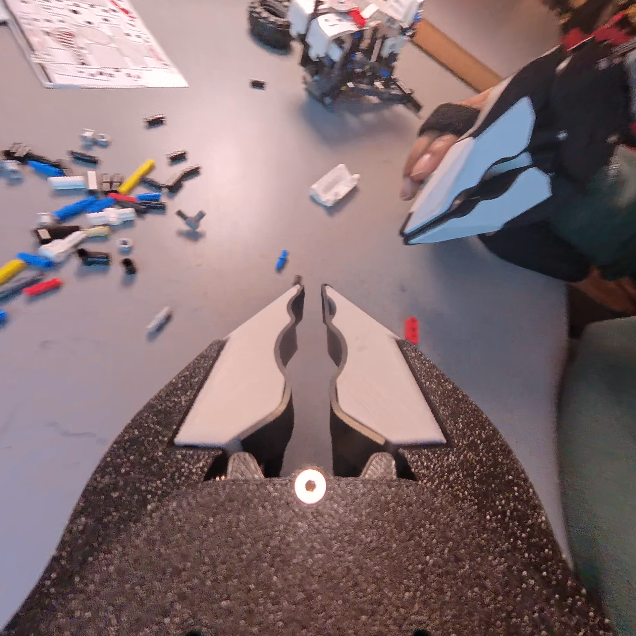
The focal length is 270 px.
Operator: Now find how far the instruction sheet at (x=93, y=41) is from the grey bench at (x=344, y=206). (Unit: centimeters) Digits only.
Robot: 25.8
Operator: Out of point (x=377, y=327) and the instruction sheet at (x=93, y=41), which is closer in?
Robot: point (x=377, y=327)
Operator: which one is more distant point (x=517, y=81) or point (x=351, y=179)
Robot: point (x=351, y=179)
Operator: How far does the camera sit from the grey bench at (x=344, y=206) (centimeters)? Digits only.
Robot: 26.0
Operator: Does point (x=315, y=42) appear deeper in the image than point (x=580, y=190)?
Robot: yep
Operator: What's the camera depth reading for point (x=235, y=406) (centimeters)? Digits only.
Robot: 7.3
